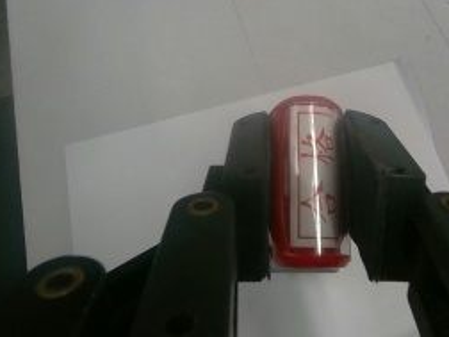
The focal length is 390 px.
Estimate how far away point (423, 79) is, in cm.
17.7
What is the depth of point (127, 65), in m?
0.177
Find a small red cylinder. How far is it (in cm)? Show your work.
Pixel: (310, 246)
Endpoints: (310, 97), (310, 268)
Apparent size = 268 - 97 = 171 px
True size ≈ 4.0 cm
Distance = focal length × true size / apparent size = 390 × 4.0 / 171 = 9.1 cm
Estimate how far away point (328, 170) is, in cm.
9.0
